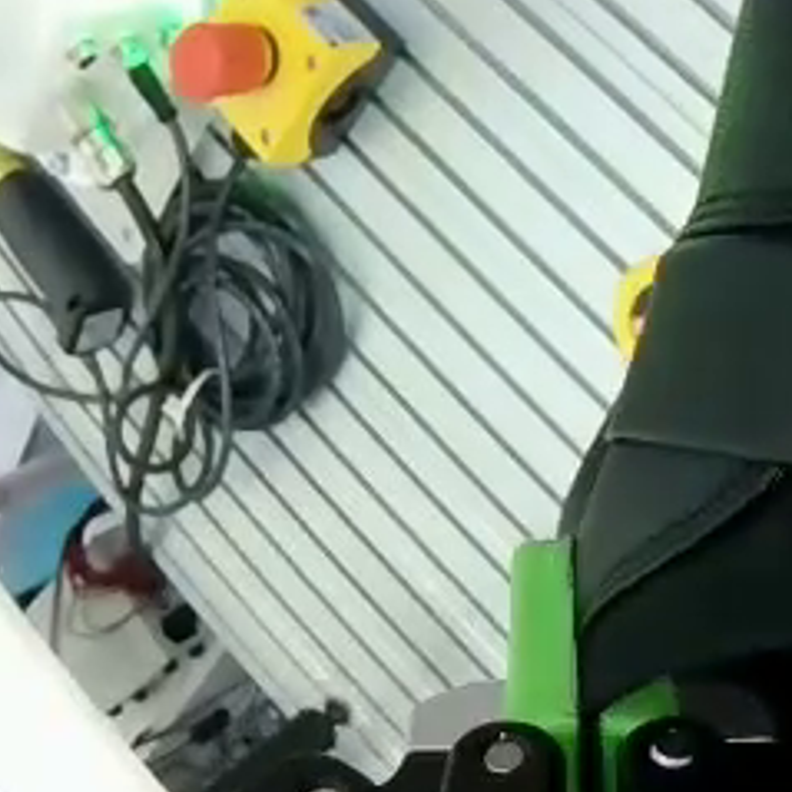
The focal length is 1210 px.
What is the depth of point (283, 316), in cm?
64.8
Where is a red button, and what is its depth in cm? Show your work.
Location: (217, 57)
Edges: (170, 62), (276, 62)
Size in pixels = 276 - 170 = 106 px
Actual size ≈ 5.1 cm
Distance = focal length * actual size / size in pixels = 1210 * 5.1 / 106 = 58.2 cm
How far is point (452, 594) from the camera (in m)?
0.67
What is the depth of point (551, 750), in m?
0.10
